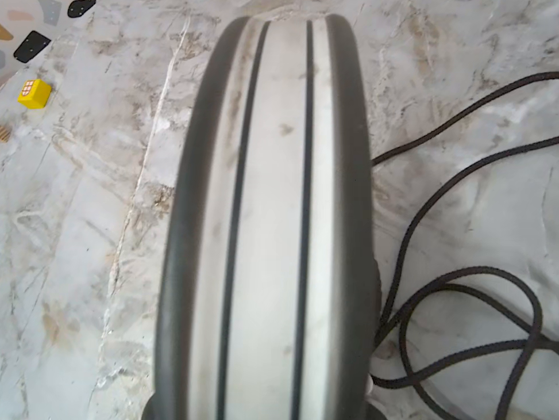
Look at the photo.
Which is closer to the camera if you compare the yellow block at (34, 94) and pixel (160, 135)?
pixel (160, 135)
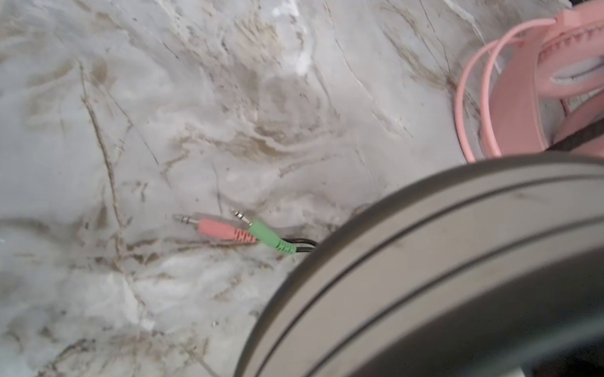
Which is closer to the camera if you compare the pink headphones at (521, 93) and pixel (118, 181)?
pixel (118, 181)
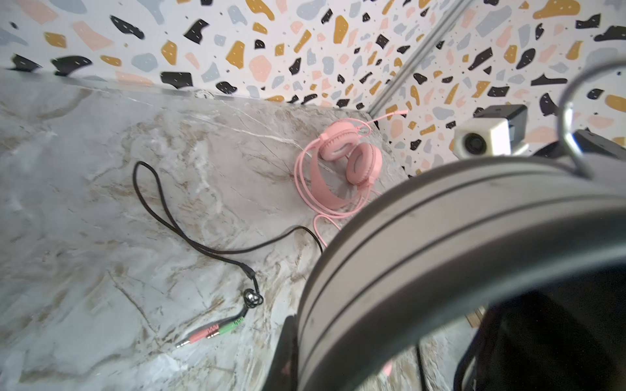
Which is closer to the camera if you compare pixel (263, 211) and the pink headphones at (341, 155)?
pixel (263, 211)
